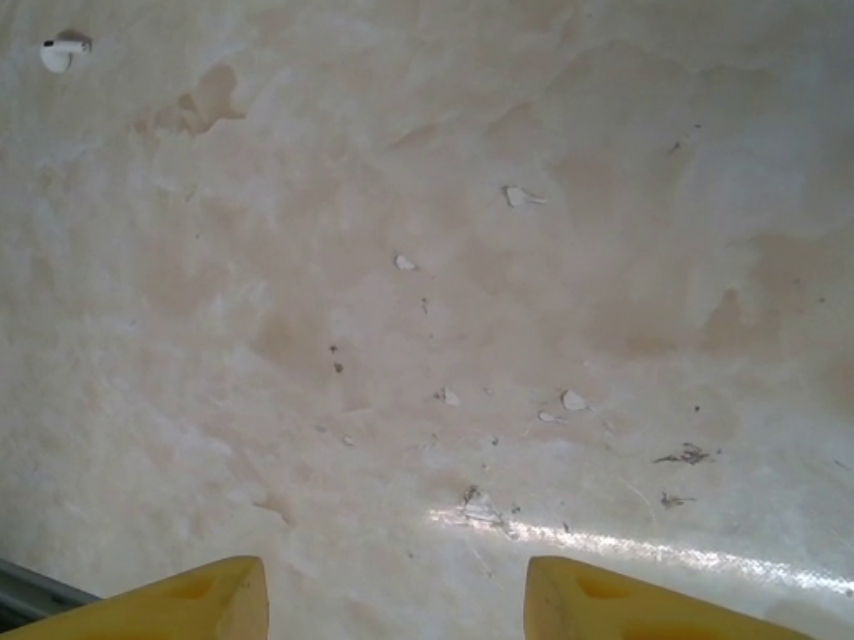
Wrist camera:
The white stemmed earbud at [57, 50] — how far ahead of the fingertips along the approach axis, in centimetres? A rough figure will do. approximately 31 centimetres
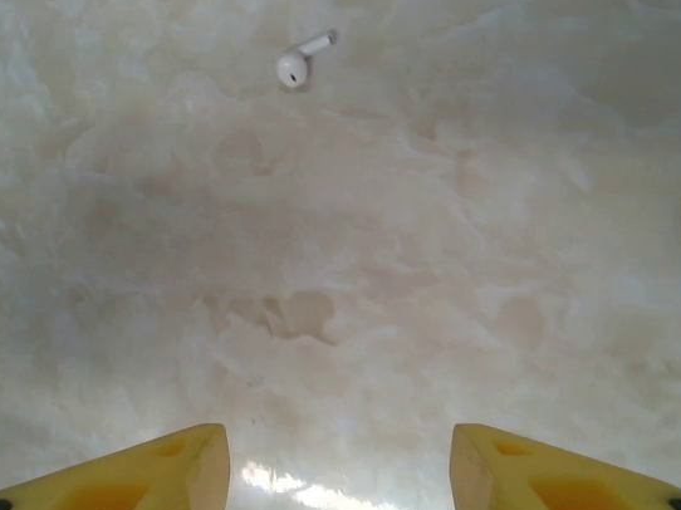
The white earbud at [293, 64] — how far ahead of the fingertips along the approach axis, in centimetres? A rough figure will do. approximately 19 centimetres
